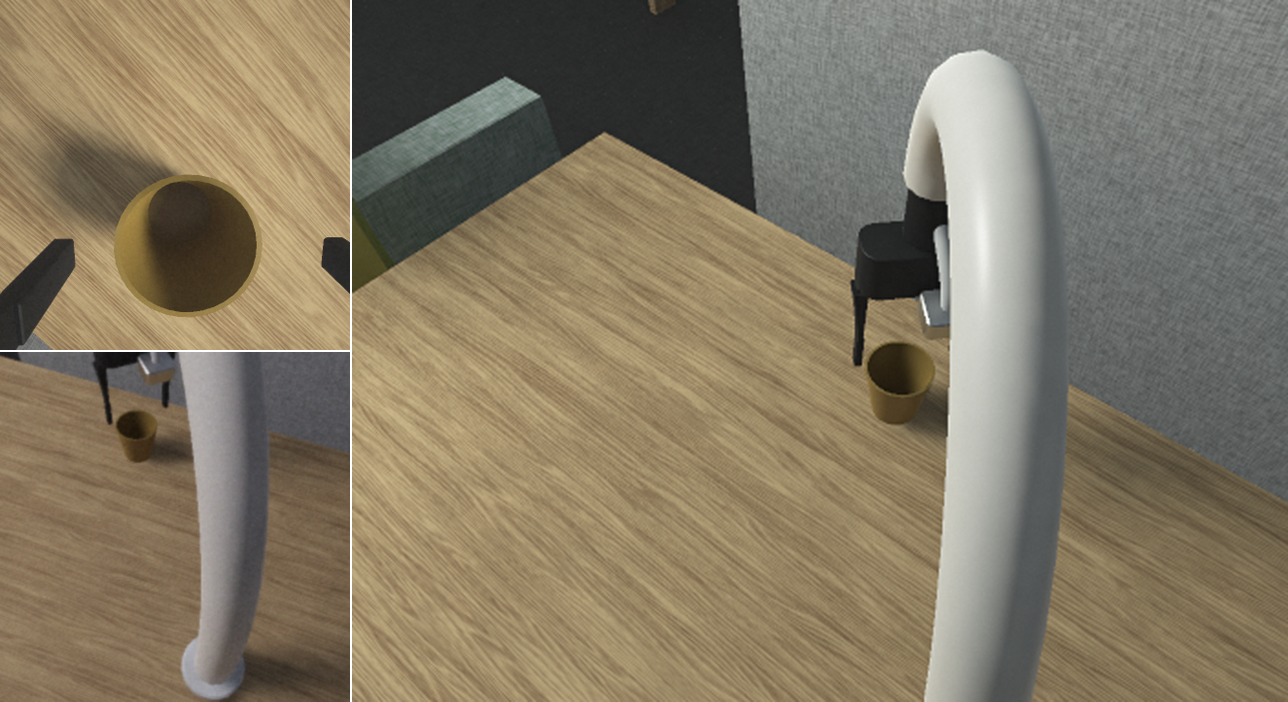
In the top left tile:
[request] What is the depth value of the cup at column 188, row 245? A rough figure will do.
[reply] Roughly 22 cm from the viewpoint.
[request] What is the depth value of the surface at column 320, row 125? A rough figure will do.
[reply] Roughly 22 cm from the viewpoint.
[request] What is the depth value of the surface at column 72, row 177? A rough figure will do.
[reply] Roughly 22 cm from the viewpoint.
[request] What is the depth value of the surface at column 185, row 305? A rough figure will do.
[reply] Roughly 16 cm from the viewpoint.
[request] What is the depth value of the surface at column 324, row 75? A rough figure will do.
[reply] Roughly 22 cm from the viewpoint.
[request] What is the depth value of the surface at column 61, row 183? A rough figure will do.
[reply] Roughly 22 cm from the viewpoint.
